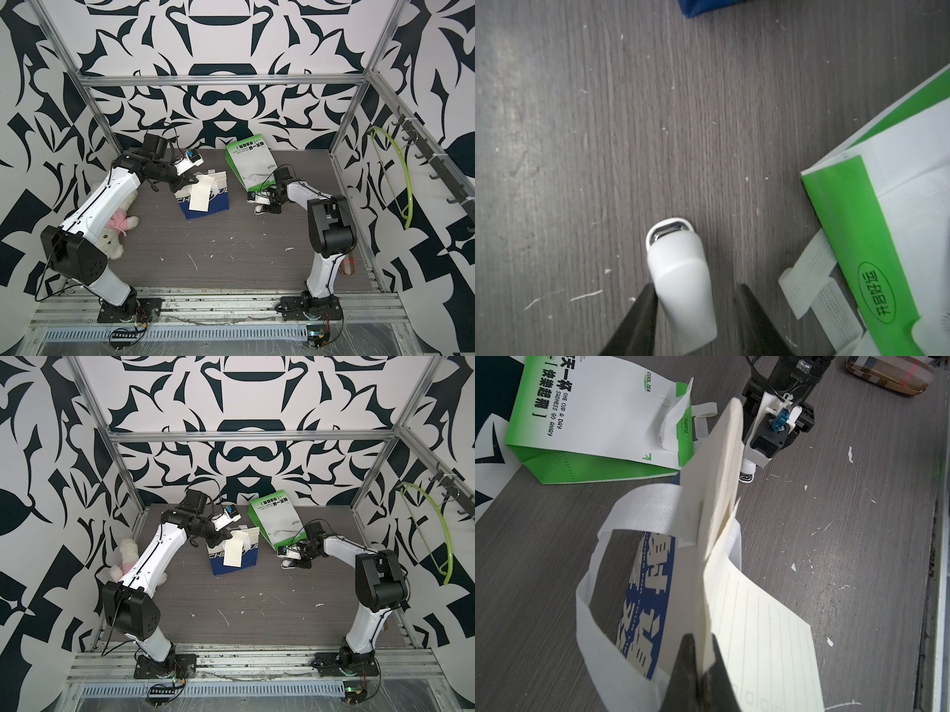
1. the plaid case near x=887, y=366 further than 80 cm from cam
Nope.
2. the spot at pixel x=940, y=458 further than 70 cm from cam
Nope.
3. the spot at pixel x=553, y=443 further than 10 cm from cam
Yep.
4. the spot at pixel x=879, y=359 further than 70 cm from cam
Nope.
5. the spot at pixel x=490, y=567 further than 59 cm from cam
Nope.
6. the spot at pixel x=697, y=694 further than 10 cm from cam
Nope.
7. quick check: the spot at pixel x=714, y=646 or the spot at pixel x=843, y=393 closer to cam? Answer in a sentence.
Of the spot at pixel x=843, y=393 and the spot at pixel x=714, y=646, the one nearer the lens is the spot at pixel x=714, y=646.
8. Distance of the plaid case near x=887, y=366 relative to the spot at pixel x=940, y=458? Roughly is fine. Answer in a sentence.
The distance separating the spot at pixel x=940, y=458 and the plaid case near x=887, y=366 is roughly 20 cm.
